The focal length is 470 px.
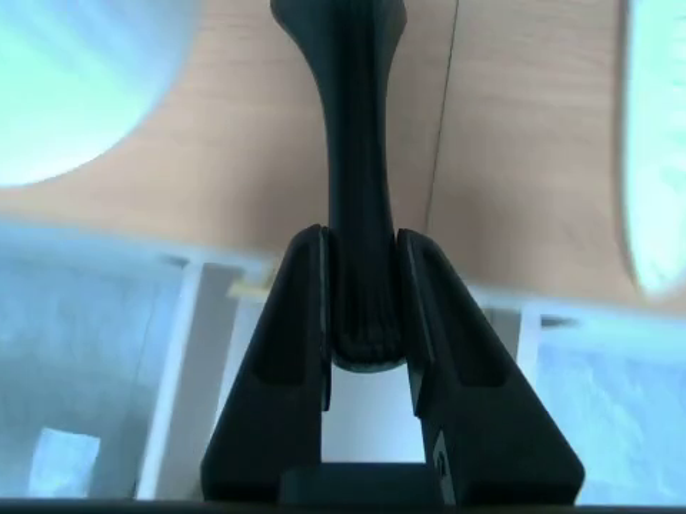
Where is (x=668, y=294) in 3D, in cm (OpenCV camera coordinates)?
(13.5, 1.6, 19.7)

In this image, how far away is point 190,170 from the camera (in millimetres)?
228

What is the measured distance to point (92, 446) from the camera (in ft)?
3.350

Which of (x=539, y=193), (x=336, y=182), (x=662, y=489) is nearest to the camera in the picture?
(x=336, y=182)

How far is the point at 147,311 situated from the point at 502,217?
1029 mm

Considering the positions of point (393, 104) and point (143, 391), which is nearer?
point (393, 104)

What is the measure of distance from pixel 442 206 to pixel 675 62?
0.392 ft

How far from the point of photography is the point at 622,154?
0.215 metres

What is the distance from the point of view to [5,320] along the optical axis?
1.116m

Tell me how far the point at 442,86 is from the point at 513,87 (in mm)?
34

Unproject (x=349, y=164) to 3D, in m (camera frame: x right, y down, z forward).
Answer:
(0.002, -0.029, 0.145)

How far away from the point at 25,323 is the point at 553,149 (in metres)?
1.265

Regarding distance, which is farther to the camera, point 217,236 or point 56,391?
point 56,391

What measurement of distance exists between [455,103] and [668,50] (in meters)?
0.094

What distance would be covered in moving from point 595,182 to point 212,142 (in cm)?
18.2

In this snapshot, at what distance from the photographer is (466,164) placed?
0.221m

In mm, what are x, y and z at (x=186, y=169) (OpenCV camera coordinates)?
(-78, -43, 228)

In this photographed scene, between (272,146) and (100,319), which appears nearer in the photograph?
(272,146)

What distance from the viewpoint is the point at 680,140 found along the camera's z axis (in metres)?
0.201

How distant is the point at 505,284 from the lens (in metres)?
0.206

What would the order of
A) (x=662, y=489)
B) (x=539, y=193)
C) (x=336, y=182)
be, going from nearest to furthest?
1. (x=336, y=182)
2. (x=539, y=193)
3. (x=662, y=489)

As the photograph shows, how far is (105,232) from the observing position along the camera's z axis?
0.225m

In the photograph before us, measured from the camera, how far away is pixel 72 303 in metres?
1.110
